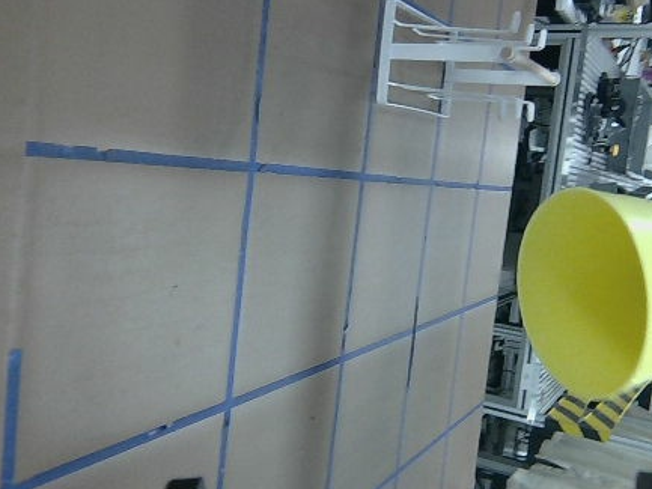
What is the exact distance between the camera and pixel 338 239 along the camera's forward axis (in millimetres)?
863

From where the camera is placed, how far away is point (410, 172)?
1.024 metres

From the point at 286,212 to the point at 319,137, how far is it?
10.1 cm

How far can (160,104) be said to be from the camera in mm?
573

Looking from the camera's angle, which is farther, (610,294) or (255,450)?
(255,450)

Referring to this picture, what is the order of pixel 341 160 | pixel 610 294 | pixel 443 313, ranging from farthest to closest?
pixel 443 313
pixel 341 160
pixel 610 294

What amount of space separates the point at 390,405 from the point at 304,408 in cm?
27.3

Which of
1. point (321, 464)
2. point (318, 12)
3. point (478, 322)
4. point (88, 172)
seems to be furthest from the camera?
point (478, 322)

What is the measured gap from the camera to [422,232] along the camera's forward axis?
3.610ft

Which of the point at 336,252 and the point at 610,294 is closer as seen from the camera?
the point at 610,294

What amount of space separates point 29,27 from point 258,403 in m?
0.447

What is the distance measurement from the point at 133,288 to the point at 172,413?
0.440 feet

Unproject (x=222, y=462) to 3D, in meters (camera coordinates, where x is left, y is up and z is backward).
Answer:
(0.105, -0.222, -0.719)

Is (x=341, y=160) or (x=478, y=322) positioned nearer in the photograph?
(x=341, y=160)

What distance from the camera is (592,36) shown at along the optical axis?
198.2cm

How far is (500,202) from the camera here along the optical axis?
144.6 cm

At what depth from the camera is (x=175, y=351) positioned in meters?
0.633

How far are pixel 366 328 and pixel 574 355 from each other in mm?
619

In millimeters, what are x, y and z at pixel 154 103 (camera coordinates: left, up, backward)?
(137, 114, -568)

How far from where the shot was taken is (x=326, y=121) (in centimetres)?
79.8

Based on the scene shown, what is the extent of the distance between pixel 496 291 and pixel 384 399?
55.4 cm

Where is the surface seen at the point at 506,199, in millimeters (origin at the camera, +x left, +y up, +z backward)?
(-387, 97, -1478)

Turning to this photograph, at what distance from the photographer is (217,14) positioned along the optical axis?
24.28 inches
